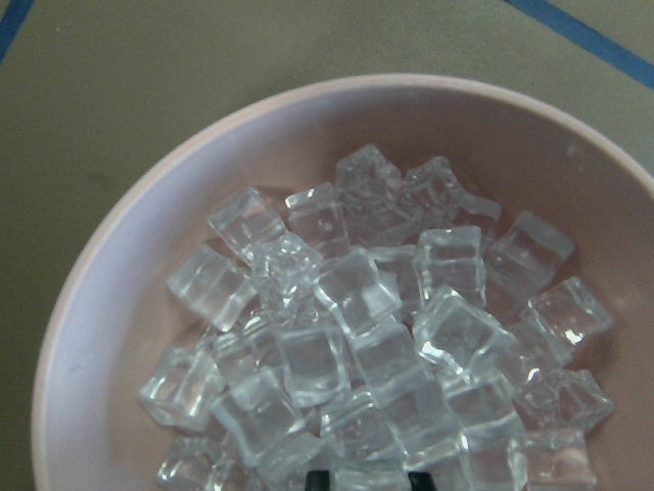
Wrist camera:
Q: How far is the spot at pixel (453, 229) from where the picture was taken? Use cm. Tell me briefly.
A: Around 17.4cm.
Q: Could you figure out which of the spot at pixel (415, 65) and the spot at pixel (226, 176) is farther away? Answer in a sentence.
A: My answer is the spot at pixel (415, 65).
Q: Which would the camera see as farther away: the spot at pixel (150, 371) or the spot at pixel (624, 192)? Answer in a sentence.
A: The spot at pixel (150, 371) is the farther one.
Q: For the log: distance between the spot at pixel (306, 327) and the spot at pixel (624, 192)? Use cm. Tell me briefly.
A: Just about 10.8cm.
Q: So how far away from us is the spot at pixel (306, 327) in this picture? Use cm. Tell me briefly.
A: Approximately 16.7cm.
